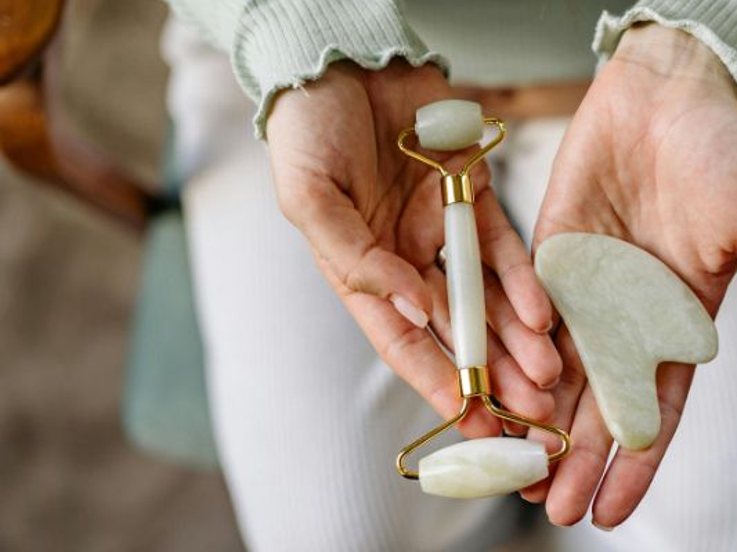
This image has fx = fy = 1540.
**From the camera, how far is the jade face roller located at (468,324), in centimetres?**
54.1 cm

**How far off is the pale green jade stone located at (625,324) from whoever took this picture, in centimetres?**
55.8 cm

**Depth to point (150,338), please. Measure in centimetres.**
67.8 cm

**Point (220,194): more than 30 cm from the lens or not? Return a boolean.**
True

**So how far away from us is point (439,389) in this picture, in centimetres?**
54.4 cm

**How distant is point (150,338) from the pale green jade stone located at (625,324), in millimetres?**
237 mm

